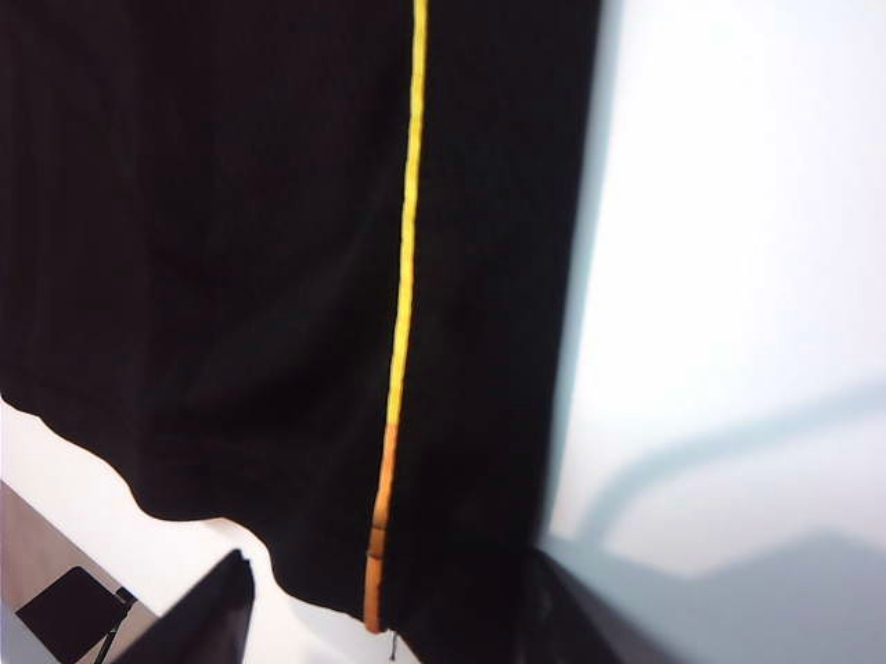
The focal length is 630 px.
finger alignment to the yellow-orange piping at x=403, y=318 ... 0.0 inches to the right, 1.1 inches up.
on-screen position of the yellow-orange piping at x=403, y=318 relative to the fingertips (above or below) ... Above.
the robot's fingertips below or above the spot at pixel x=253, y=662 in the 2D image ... Above.
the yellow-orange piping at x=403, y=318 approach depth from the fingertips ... 1.2 inches.
